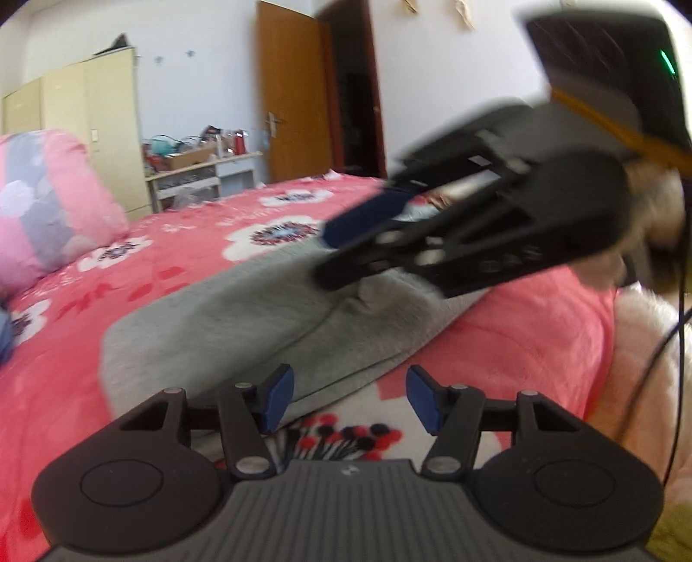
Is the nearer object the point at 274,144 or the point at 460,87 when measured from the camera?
the point at 460,87

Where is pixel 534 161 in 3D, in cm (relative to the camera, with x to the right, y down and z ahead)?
(6.8, -4.8, 9.6)

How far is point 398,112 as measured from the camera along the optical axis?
6.657ft

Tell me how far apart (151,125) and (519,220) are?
289.3 centimetres

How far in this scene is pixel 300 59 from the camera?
233.7cm

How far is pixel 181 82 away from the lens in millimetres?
2029

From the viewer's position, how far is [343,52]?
2.61 m

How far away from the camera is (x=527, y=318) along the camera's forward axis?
0.800 ft

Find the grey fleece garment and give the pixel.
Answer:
(242,311)

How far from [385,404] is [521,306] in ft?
0.53

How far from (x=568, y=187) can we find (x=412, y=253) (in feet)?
0.21

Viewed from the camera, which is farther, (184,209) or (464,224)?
(184,209)

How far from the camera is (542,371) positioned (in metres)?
0.20

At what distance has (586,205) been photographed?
7.4 centimetres

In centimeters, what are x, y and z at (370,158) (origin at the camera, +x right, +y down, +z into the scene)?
(23.2, -138.5, 311.5)

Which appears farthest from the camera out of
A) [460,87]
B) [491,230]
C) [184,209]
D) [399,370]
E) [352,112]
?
[352,112]

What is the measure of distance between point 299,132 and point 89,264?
233.1 cm

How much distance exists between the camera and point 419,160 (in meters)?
0.15
